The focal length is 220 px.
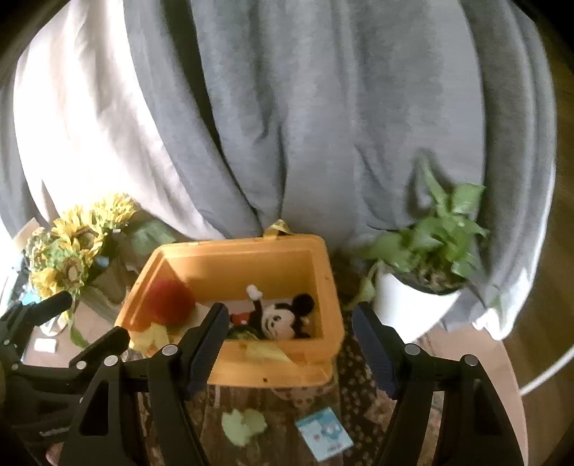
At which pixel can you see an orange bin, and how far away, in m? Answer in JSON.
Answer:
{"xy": [251, 247], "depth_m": 0.351}

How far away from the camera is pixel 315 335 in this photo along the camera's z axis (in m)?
0.31

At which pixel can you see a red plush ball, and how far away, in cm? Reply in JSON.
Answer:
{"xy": [170, 301], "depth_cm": 27.7}

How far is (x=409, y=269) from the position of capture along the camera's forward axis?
248 mm

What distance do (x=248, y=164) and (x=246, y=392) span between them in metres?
0.35

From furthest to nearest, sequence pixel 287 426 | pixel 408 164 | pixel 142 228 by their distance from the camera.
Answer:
pixel 142 228, pixel 408 164, pixel 287 426

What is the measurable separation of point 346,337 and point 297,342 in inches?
7.23

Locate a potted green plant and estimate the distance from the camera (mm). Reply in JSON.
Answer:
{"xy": [423, 265], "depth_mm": 278}

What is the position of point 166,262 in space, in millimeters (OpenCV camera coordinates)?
(-222, 29, 353)

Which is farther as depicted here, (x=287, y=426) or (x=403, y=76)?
(x=287, y=426)

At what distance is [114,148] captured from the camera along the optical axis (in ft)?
0.88

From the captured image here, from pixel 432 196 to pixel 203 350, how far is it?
0.29 meters

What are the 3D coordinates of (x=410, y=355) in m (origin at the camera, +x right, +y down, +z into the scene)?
(0.045, 0.041, 0.067)

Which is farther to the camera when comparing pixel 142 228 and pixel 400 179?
pixel 142 228

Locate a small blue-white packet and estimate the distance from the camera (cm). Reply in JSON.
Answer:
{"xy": [324, 433], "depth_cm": 20.8}

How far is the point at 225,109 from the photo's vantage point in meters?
0.25

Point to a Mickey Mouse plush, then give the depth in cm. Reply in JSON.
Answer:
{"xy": [278, 317], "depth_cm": 31.8}

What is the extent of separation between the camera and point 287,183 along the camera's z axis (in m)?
0.30

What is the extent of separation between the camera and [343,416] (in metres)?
0.24

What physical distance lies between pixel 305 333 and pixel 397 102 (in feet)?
1.18

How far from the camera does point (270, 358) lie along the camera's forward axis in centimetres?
19.5

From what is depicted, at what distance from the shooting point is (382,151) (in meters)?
0.30
